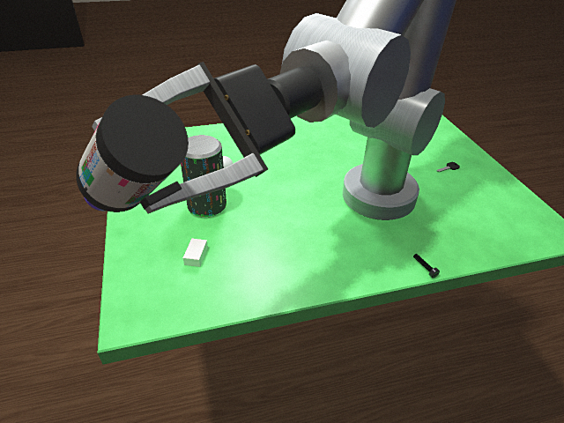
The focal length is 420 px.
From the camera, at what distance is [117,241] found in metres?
0.65

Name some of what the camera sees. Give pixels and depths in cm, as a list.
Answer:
- block [195,252]: 61.7 cm
- bolt [432,270]: 60.3 cm
- bottle [130,153]: 24.5 cm
- can [202,164]: 63.0 cm

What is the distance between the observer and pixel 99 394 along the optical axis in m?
1.22

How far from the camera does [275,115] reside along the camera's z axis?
1.246 ft

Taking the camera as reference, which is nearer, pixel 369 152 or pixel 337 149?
pixel 369 152

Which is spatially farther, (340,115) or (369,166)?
(369,166)

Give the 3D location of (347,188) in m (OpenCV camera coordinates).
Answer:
(0.111, -0.040, 0.718)

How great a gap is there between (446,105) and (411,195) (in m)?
2.26

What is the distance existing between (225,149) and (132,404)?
2.669 ft

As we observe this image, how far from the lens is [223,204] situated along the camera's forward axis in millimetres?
704

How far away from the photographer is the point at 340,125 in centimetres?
95.1

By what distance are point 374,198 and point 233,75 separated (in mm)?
392

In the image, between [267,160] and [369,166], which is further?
[267,160]

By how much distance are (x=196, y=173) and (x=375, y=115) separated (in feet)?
0.97

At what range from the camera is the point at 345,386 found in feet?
4.12

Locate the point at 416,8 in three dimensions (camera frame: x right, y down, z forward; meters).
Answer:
(0.147, -0.222, 0.462)

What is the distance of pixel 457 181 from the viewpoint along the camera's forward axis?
79.6 centimetres

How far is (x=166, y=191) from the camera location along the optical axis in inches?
12.07
